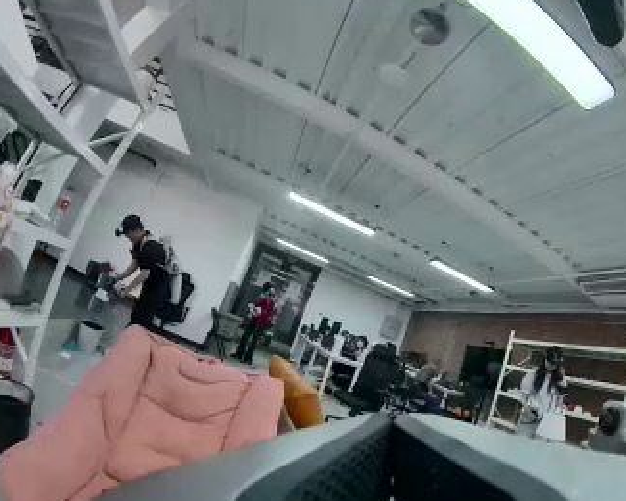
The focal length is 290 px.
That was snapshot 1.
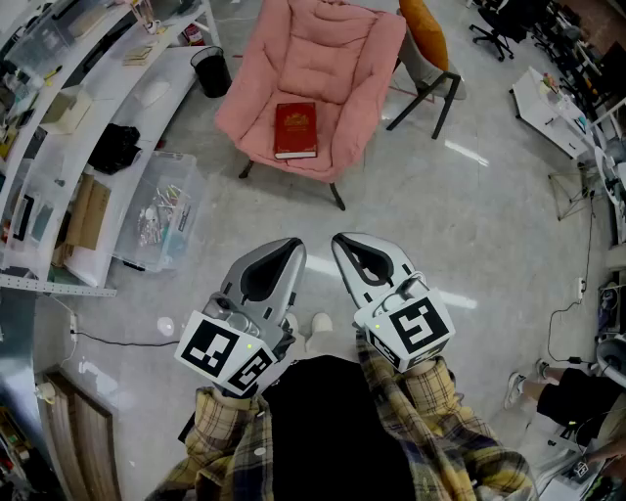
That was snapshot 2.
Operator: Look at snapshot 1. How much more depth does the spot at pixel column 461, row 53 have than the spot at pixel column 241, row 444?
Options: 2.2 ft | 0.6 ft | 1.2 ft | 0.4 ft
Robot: 2.2 ft
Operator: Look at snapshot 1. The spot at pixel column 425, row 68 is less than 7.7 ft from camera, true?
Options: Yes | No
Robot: Yes
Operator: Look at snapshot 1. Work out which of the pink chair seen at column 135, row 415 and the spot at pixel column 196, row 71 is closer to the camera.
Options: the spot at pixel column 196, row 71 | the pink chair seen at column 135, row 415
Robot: the pink chair seen at column 135, row 415
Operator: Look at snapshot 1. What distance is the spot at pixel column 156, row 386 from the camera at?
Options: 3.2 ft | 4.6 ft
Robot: 3.2 ft
